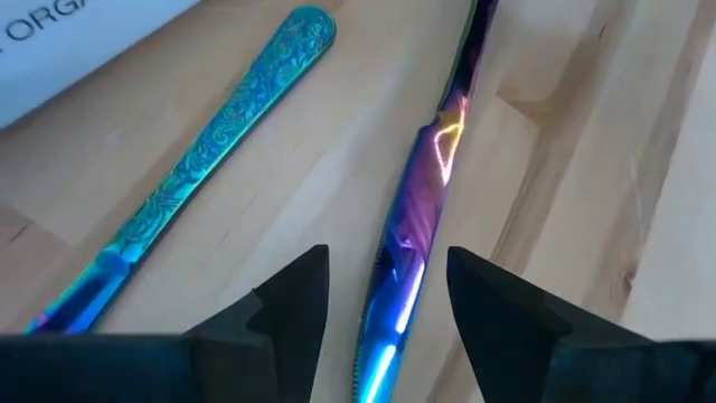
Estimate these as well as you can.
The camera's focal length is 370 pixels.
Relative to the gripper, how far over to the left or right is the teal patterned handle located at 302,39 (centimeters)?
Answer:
3.3 centimeters left, more or less.
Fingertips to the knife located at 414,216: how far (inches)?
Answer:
1.1 inches away.
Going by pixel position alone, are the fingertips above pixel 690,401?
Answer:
Yes.
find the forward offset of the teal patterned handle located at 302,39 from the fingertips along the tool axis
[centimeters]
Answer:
Around 6.1 centimeters forward.
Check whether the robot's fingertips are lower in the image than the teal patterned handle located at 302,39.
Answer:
Yes.
